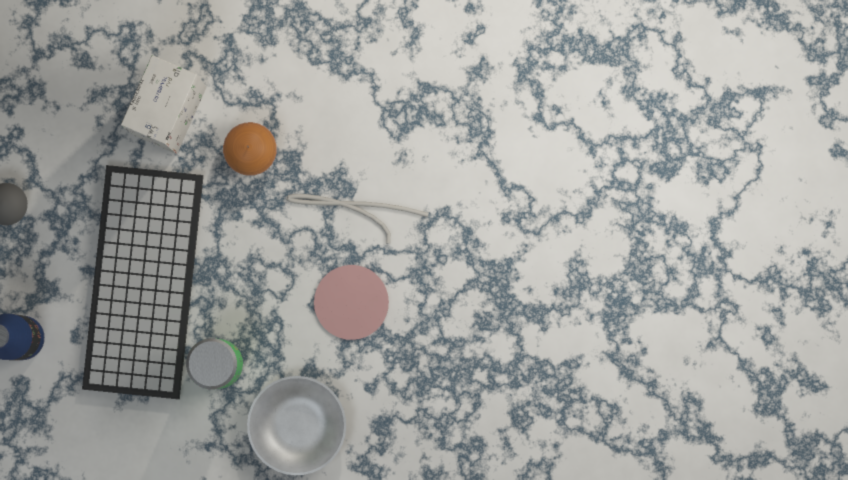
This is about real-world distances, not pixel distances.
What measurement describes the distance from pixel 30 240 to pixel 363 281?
0.449m

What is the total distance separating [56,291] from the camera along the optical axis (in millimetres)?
3631

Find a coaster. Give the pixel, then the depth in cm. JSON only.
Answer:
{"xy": [351, 302], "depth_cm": 362.6}

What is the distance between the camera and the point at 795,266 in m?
3.632

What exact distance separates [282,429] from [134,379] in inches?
8.17

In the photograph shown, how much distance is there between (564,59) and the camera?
11.959ft

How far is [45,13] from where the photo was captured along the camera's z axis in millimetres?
3648

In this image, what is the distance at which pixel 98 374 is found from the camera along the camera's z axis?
360.9 cm

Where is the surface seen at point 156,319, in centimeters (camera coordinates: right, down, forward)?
(-35.6, 10.6, 361.5)

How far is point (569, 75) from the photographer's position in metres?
3.644

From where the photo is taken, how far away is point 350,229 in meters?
3.635

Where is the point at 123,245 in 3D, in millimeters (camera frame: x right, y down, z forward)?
(-400, 7, 3617)

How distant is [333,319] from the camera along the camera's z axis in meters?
3.625

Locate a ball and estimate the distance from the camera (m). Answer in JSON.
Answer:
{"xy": [12, 204], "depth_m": 3.582}

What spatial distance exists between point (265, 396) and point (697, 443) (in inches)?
22.78

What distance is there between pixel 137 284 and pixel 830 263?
92.5cm
